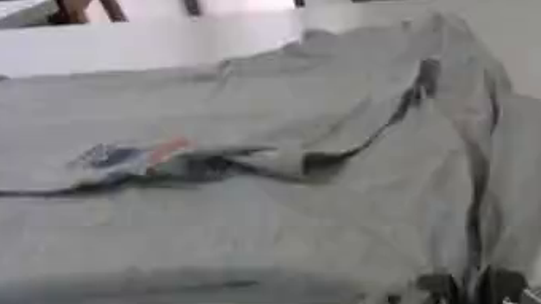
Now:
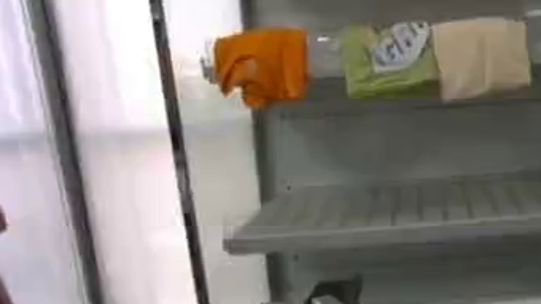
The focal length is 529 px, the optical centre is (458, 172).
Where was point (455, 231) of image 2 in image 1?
out of view
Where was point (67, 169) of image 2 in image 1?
out of view
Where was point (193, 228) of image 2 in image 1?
out of view
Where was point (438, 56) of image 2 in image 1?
out of view
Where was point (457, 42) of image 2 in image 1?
out of view
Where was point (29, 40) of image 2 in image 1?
out of view
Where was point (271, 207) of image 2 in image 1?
out of view
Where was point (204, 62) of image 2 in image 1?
out of view
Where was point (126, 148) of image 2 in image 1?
out of view
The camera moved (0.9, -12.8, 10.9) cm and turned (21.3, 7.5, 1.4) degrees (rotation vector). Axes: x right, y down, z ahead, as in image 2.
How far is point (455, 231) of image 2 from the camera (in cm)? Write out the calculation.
Match in image 1: out of view, so can't triangulate
Depth ≈ 112.5 cm
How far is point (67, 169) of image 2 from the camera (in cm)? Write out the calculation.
Match in image 1: out of view, so can't triangulate
Depth ≈ 167.4 cm
